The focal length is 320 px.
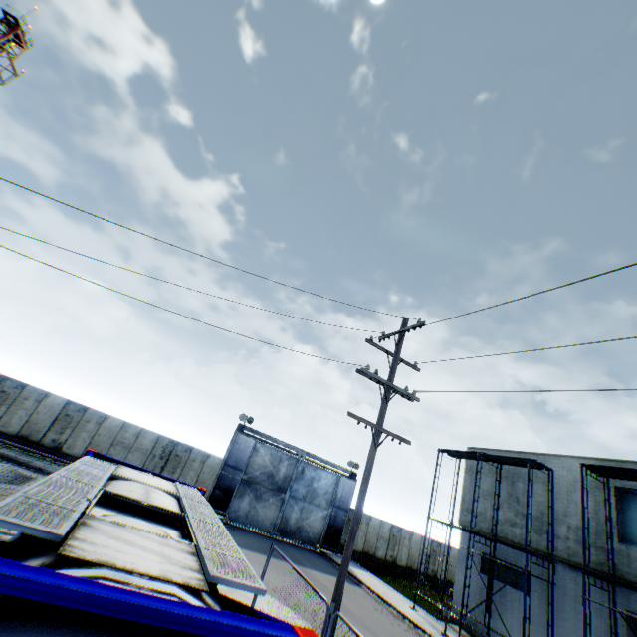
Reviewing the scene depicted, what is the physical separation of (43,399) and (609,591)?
3166cm

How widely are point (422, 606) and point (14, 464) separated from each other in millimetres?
24667

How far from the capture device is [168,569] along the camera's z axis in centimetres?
294

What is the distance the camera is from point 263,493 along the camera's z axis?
24391 millimetres

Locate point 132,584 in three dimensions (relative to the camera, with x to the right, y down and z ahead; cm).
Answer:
(-144, 206, 247)

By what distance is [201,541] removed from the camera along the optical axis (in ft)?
13.3

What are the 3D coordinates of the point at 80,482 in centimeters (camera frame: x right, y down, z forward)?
(-347, 239, 464)

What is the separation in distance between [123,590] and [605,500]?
2142 cm

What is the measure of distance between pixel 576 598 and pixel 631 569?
2.88 meters

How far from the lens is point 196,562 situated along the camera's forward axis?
336 centimetres

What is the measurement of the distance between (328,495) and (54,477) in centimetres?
2593

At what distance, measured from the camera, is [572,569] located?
15.4 metres

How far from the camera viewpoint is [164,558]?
315 cm

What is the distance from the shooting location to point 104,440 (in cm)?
2098

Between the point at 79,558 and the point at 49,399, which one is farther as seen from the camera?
the point at 49,399

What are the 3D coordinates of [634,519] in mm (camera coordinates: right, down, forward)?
(14387, 9130, 14500)

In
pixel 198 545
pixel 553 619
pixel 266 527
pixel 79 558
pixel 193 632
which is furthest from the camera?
pixel 266 527

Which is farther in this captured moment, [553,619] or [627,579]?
[553,619]

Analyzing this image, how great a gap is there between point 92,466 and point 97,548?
4.04 metres

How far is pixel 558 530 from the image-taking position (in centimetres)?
1647

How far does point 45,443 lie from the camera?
19.7 metres

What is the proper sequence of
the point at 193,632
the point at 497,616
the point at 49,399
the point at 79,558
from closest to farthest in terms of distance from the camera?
the point at 193,632 → the point at 79,558 → the point at 497,616 → the point at 49,399

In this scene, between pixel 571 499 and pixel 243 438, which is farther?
pixel 243 438
